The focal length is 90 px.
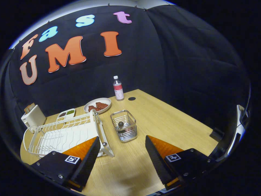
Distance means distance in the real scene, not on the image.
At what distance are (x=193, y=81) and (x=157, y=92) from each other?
1.411 feet

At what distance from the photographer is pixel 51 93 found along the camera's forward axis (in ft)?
1.77

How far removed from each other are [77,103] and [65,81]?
0.787 feet

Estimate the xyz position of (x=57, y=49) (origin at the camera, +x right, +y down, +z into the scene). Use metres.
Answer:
(-0.567, -0.465, 0.419)

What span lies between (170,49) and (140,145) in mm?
838

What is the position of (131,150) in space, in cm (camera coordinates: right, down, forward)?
(0.8, 19.4, 24.5)

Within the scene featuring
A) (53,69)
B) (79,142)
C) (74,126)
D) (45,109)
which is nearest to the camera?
(79,142)

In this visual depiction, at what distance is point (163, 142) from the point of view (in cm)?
10.6

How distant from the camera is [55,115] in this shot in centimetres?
50.6

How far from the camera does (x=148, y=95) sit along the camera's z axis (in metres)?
0.62

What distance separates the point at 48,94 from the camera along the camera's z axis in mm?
529

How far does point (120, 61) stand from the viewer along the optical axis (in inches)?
27.39

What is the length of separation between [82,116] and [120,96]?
31.0cm

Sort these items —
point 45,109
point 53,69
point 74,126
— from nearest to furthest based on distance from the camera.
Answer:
point 74,126, point 53,69, point 45,109

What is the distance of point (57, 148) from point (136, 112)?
45.0cm

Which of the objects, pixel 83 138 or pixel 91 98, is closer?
pixel 83 138

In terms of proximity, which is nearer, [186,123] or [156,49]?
[186,123]

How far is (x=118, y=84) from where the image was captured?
1.884ft

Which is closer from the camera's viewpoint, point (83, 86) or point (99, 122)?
point (99, 122)

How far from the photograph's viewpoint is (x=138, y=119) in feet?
1.33

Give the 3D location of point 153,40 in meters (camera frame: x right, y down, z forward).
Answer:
(0.240, -0.638, 0.668)

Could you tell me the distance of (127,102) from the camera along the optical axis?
23.24 inches

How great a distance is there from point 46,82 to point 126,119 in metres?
0.74
